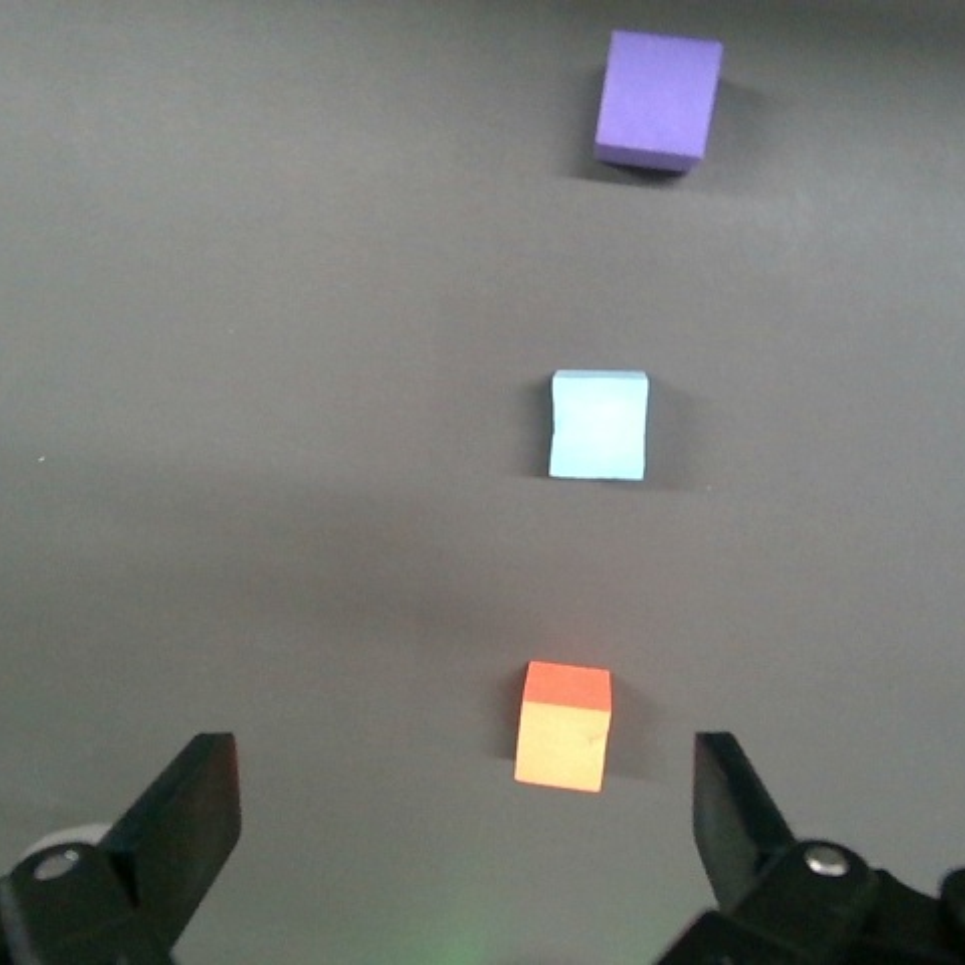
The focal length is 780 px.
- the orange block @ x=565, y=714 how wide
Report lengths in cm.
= 6.0
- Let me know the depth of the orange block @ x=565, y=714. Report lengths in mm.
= 538
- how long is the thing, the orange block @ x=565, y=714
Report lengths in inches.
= 3.3
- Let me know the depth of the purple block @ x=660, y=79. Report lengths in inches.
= 17.5
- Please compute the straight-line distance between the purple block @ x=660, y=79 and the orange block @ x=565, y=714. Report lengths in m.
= 0.405
